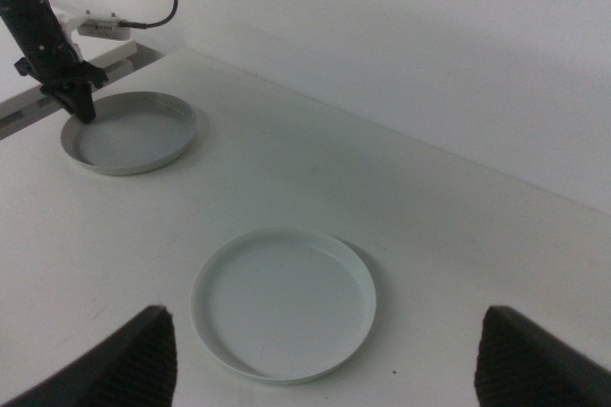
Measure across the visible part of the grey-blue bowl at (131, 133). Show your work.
Actual span ≈ 18.6 cm
Edges: (64, 147), (197, 120)
Apparent span = √((197 − 64)² + (147 − 120)²) = 136 px
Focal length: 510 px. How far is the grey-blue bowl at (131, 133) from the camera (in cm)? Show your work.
Distance = focal length × actual span / apparent span = 510 × 18.6 / 136 = 69.8 cm
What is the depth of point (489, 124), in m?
0.660
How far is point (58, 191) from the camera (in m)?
0.654
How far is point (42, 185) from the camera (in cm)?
66.3
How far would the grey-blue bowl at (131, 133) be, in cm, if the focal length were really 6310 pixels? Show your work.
Distance = focal length × actual span / apparent span = 6310 × 18.6 / 136 = 863.0 cm
